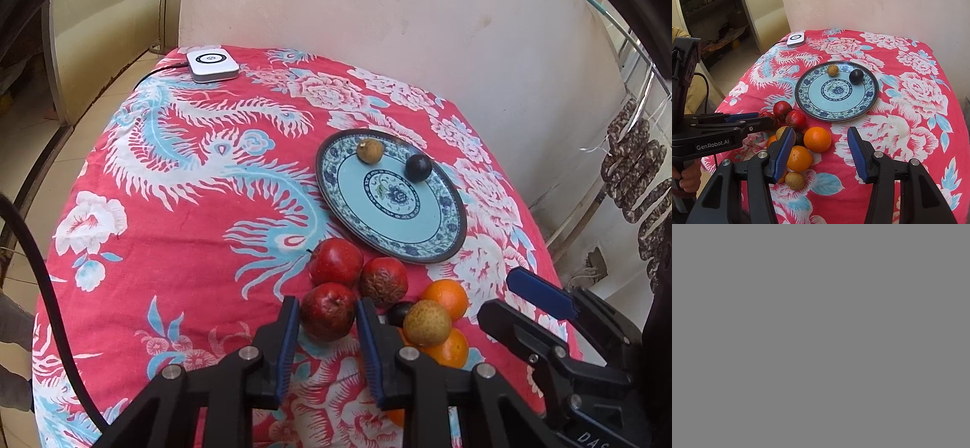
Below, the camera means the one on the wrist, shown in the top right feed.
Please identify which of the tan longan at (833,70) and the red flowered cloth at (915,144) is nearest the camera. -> red flowered cloth
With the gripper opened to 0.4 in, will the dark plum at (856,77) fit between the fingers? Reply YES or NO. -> NO
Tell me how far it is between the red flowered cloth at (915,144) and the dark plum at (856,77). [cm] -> 15.2
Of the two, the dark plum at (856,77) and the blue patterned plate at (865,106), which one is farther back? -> dark plum
